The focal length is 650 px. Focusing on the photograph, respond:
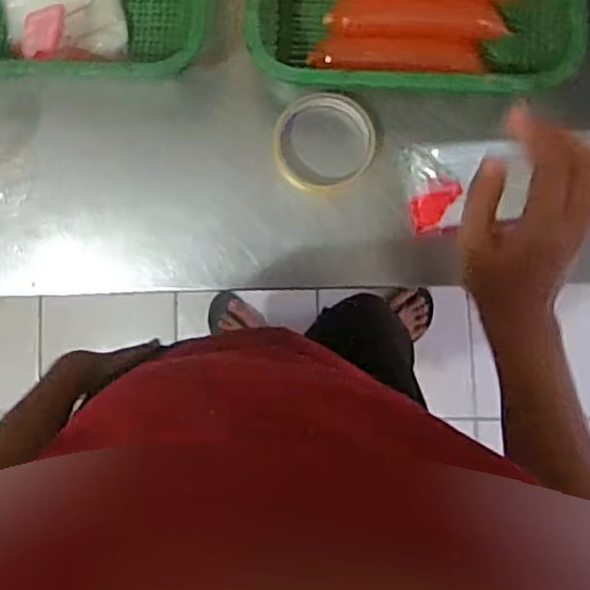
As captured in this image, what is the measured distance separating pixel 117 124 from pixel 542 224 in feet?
1.263

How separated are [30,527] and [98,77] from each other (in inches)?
15.99

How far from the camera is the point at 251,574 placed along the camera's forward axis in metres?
0.397

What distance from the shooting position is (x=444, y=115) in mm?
565

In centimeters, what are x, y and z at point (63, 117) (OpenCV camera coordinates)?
(-22.2, -17.0, 58.8)

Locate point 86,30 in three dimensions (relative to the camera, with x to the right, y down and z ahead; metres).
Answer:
(-0.184, -0.235, 0.536)

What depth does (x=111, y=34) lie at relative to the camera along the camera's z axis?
54.4 centimetres

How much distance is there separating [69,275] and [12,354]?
917 millimetres

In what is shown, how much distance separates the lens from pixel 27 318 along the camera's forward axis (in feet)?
4.611

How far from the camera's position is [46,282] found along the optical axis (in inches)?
23.30

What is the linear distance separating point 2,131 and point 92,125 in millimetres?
86

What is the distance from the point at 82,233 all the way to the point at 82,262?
0.029 m

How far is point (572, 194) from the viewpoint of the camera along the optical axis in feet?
1.340

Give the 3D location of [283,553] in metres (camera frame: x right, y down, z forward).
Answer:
(-0.009, 0.146, 0.405)

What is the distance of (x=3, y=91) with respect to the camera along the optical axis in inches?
22.43

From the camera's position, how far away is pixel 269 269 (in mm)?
611

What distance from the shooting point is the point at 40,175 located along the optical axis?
1.941ft

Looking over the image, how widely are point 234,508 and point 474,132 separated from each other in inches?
14.02
